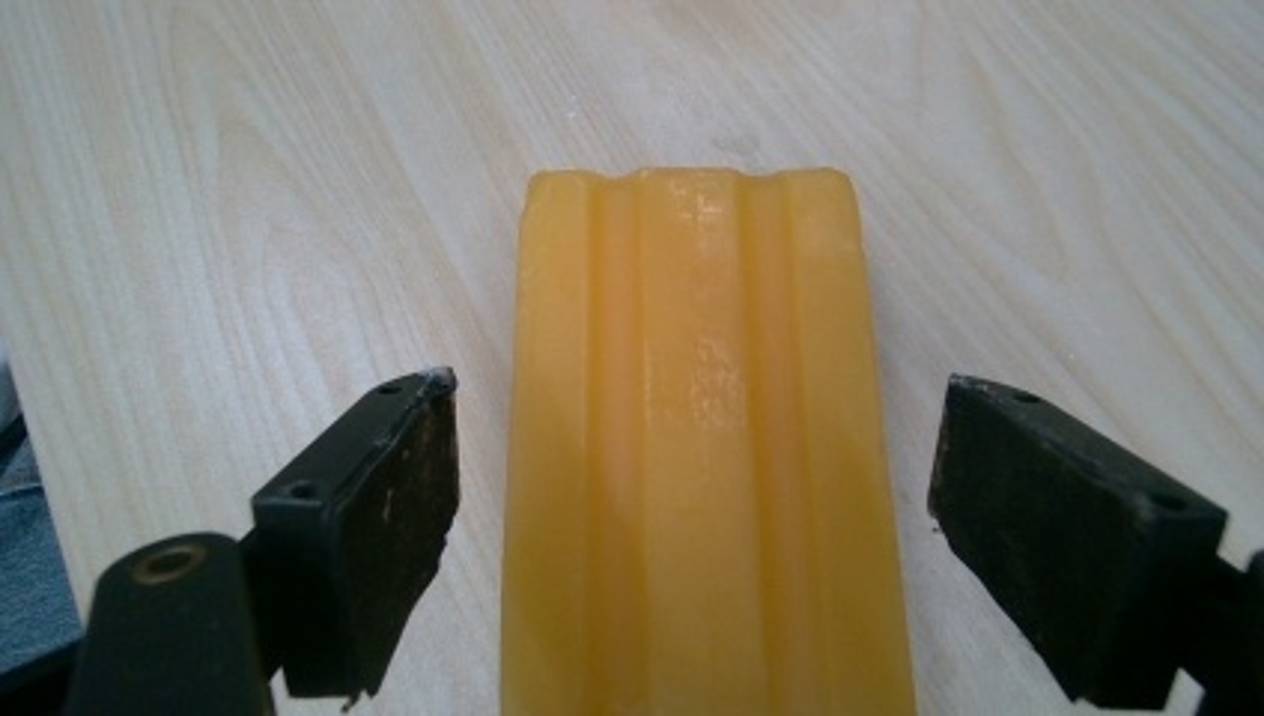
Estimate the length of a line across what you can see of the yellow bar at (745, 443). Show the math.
Actual span ≈ 7.0 cm
Opposite edges: (511, 443), (880, 443)
Span in pixels = 880 - 511 = 369 px
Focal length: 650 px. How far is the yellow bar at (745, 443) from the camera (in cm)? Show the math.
Depth = focal length × actual span / span in pixels = 650 × 7.0 / 369 = 12.3 cm
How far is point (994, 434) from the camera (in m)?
0.082
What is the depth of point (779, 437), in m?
0.123
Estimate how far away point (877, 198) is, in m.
0.166
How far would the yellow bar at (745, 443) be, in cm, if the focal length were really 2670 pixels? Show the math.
Depth = focal length × actual span / span in pixels = 2670 × 7.0 / 369 = 50.7 cm
